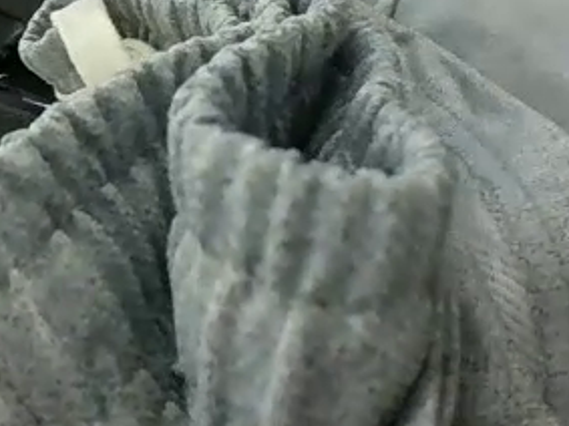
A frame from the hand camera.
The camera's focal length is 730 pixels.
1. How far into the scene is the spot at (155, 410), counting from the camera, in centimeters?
8.8 centimeters
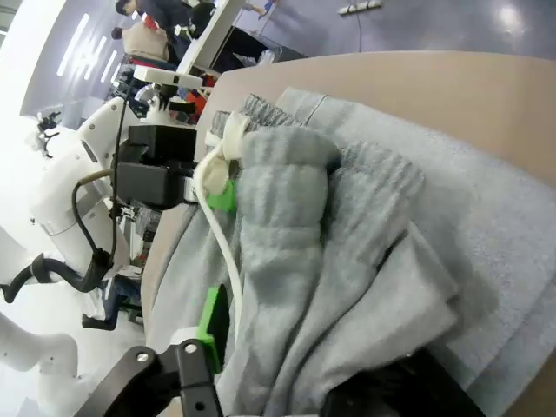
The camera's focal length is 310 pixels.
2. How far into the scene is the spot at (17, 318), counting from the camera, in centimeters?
229.9 centimeters
